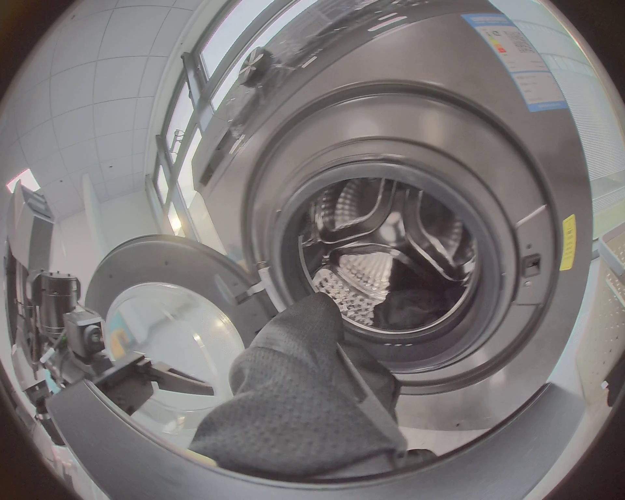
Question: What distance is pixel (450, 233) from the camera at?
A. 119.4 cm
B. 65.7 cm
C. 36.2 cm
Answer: C

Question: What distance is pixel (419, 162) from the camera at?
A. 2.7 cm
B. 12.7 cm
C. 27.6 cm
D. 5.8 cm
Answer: B

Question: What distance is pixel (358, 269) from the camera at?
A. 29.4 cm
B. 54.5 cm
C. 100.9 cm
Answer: B

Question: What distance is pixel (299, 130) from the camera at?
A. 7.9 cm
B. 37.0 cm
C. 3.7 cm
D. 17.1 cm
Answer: D

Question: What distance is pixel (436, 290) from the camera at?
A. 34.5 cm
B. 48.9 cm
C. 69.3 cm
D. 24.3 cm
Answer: A

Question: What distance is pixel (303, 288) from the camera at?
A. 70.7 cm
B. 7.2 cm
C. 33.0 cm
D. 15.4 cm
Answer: C

